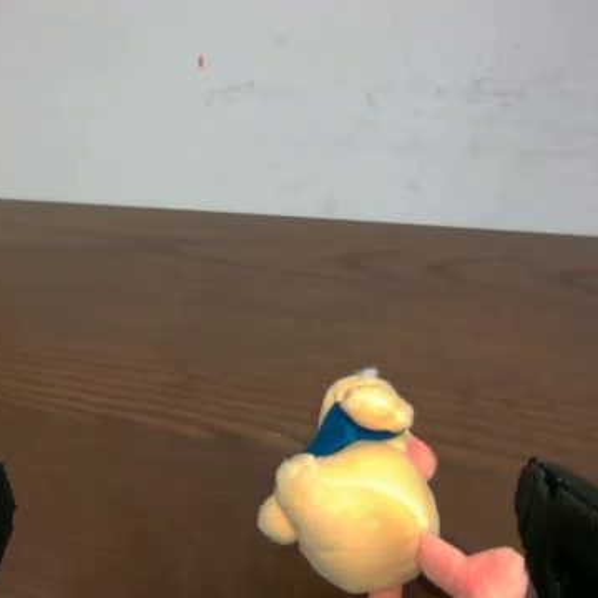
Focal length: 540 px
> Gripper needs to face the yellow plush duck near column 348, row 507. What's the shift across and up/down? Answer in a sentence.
The in-plane displacement between the gripper axis and the yellow plush duck near column 348, row 507 amounts to 0.038m to the right and 0.103m down.
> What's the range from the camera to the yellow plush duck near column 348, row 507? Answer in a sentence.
In this image, the depth of the yellow plush duck near column 348, row 507 is roughly 0.223m.
